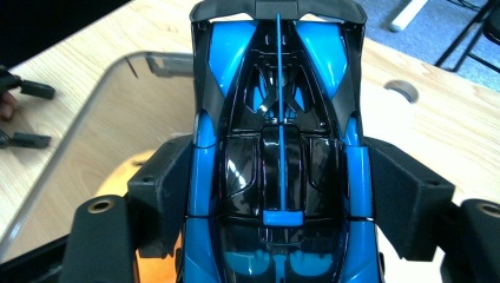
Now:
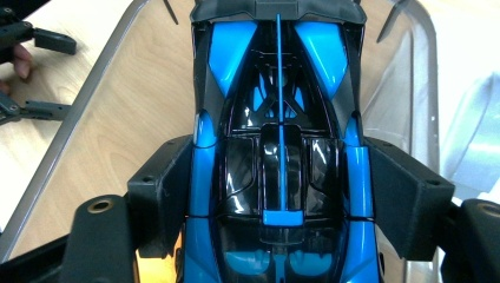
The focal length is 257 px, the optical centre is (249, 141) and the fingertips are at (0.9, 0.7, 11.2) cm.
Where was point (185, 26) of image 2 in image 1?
[145, 80]
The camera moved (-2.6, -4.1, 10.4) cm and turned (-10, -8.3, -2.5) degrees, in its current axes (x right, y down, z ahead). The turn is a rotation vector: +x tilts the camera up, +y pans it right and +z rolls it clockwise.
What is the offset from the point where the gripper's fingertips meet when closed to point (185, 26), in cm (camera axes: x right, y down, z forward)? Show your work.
Match in image 1: (145, 80)
Lens distortion: small
Without the rotation = (145, 80) rotated by (10, 8.3, 2.5) degrees = (185, 30)
Shift in y = 30 - 26 = 4 px, too small to triangulate
Depth by eye ≈ 31.4 cm
Right of the camera = (x - centre x) · depth / focal length = (185 - 249) · 31.4 / 257 = -7.8 cm
Down from the camera = (y - centre y) · depth / focal length = (26 - 141) · 31.4 / 257 = -14.1 cm
From the fingertips = (right, down, depth) - fingertips = (-7.8, -14.1, 31.4) - (0.9, 0.7, 11.2) = (-8.7, -14.8, 20.2) cm
Would the fingertips close on that exact spot? no
